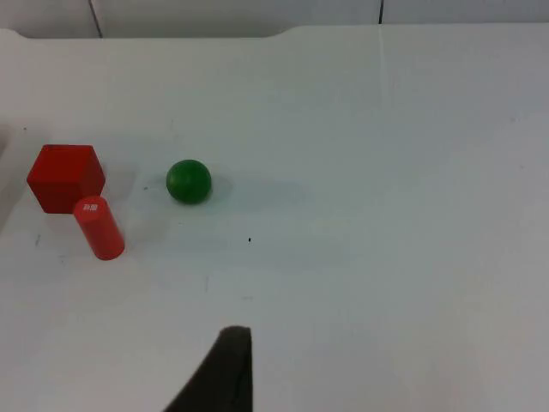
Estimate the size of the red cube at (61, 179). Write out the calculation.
Real span ≈ 7.3 cm
Edges: (27, 179), (104, 179)
Span in pixels = 104 − 27 = 77 px
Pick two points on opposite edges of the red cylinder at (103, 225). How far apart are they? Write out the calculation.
Real span ≈ 2.7 cm
Edges: (85, 235), (114, 220)
Span in pixels = √((114 − 85)² + (235 − 220)²) = 33 px
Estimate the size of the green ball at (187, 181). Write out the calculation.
Real span ≈ 4.2 cm
Edges: (166, 181), (210, 181)
Span in pixels = 210 − 166 = 44 px
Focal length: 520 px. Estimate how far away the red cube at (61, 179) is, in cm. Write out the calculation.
Depth = focal length × real span ÷ span in pixels = 520 × 7.3 ÷ 77 = 49.3 cm
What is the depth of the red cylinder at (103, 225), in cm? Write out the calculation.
Depth = focal length × real span ÷ span in pixels = 520 × 2.7 ÷ 33 = 42.5 cm
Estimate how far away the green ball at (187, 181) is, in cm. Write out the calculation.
Depth = focal length × real span ÷ span in pixels = 520 × 4.2 ÷ 44 = 49.6 cm
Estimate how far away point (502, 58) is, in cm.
67.0
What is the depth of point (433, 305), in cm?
44.1
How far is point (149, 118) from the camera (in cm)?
61.9
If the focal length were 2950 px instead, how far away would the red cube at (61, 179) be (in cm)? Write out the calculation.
Depth = focal length × real span ÷ span in pixels = 2950 × 7.3 ÷ 77 = 279.7 cm
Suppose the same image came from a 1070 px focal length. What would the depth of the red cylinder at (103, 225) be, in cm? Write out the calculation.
Depth = focal length × real span ÷ span in pixels = 1070 × 2.7 ÷ 33 = 87.5 cm
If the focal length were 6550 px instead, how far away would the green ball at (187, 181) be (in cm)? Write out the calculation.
Depth = focal length × real span ÷ span in pixels = 6550 × 4.2 ÷ 44 = 625.2 cm
